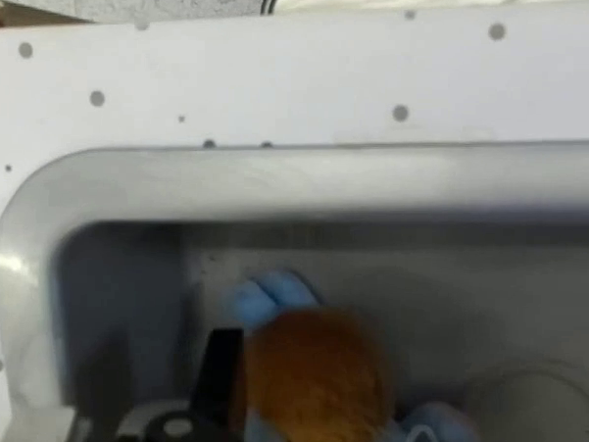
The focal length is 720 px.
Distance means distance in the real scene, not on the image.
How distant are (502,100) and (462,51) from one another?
0.01 meters

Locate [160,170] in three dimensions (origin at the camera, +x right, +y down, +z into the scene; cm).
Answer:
(-2.7, -1.0, 14.9)

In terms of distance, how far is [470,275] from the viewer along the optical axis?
0.22 m

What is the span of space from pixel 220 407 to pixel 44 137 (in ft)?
0.23

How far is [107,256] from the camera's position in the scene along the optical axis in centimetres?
18.2

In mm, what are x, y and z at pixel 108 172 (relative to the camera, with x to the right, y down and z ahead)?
(-38, -10, 151)

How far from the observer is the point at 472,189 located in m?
0.14

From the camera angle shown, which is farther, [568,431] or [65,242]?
[568,431]

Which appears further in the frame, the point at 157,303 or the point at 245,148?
the point at 157,303

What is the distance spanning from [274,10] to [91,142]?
13.8 centimetres

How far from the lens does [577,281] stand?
211 mm

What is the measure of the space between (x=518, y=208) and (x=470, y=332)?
91mm

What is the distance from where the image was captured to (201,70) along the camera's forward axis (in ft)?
0.48

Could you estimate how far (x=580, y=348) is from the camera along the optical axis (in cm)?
21.3

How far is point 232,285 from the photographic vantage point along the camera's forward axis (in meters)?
0.23

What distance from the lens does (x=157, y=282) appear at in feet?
0.69

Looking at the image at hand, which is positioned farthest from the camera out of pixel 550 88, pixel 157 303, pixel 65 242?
pixel 157 303

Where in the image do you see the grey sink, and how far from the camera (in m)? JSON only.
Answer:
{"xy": [381, 180], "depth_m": 0.141}
